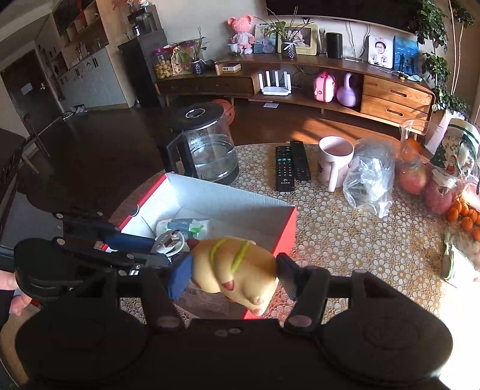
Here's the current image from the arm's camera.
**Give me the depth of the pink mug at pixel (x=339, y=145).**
18.6in

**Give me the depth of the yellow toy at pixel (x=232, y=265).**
5.3in

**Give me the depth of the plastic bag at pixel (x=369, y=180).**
15.6in

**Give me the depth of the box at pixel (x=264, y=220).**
16.0in

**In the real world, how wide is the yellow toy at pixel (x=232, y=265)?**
1.5in

